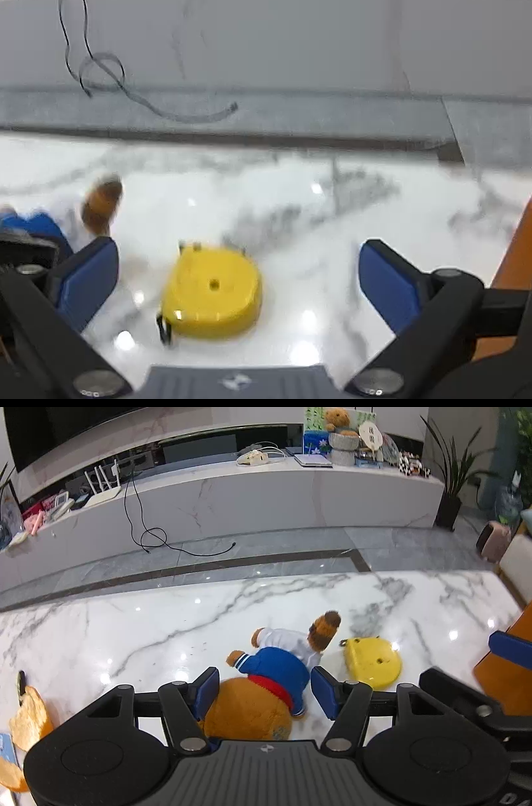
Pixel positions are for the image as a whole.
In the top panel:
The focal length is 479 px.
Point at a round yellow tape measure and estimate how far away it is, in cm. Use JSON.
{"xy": [212, 292], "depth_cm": 24.1}
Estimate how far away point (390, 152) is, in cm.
101.9
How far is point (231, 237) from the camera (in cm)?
30.0
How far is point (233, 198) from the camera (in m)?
0.331
